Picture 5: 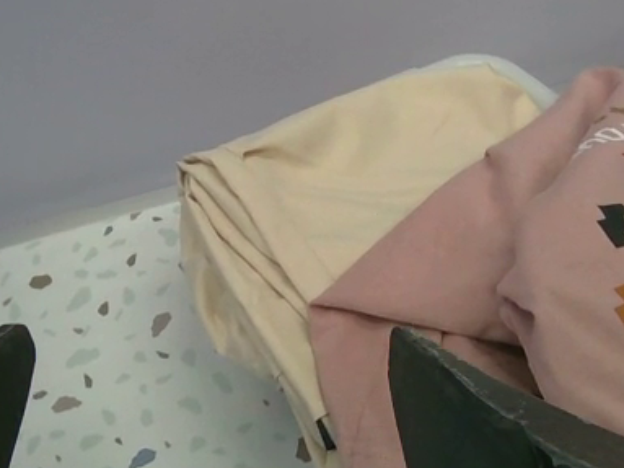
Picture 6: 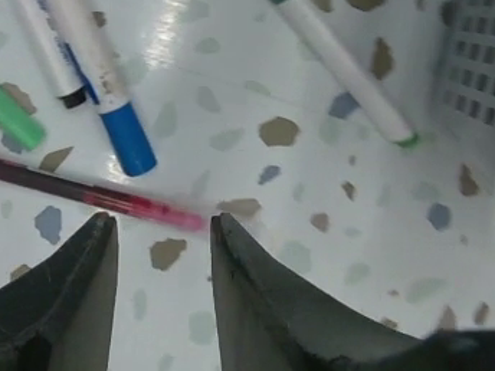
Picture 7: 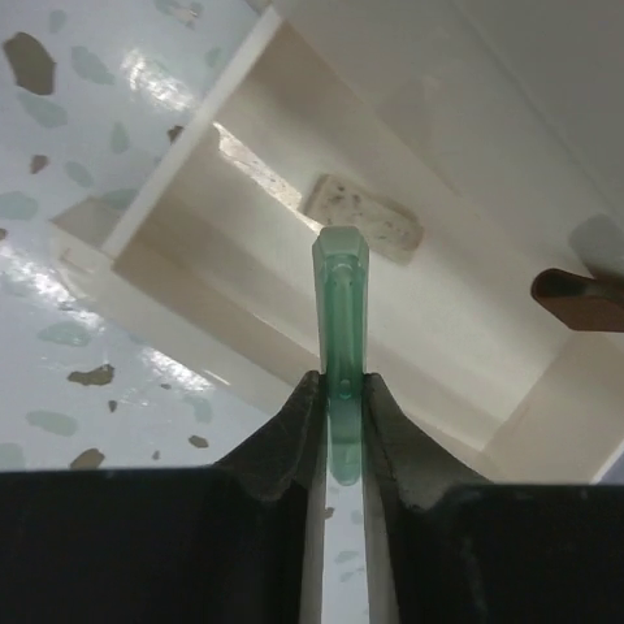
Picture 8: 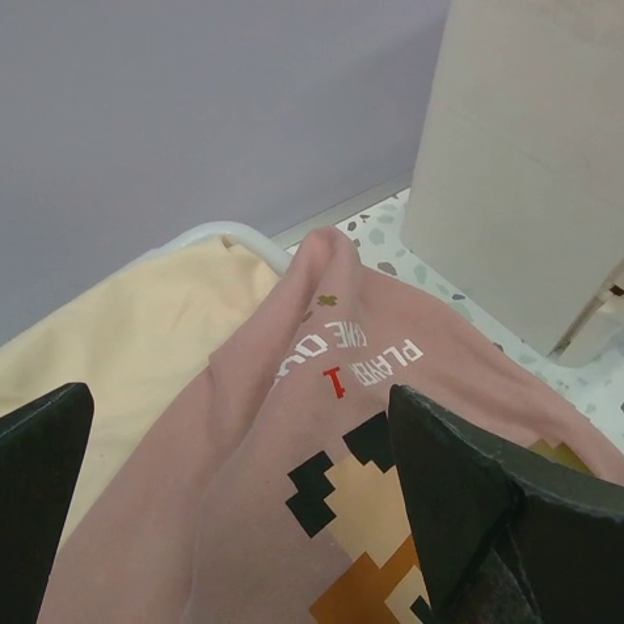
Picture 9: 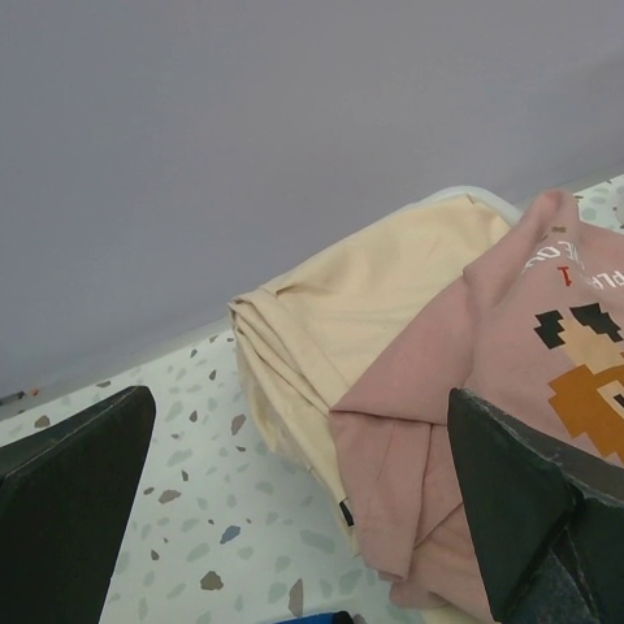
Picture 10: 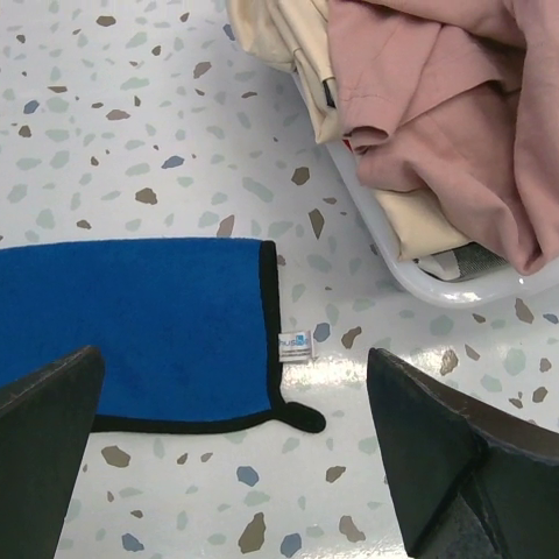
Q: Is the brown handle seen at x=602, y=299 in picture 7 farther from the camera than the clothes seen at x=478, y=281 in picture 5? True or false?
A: False.
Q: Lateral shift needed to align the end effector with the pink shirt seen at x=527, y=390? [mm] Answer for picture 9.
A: Right 106 mm.
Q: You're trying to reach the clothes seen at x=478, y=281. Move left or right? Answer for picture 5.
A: Right.
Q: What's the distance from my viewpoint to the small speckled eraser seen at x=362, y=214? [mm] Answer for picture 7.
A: About 228 mm.
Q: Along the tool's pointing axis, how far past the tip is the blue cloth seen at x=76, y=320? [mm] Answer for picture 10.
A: About 124 mm.
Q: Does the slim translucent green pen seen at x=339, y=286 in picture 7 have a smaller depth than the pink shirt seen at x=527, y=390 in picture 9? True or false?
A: True.
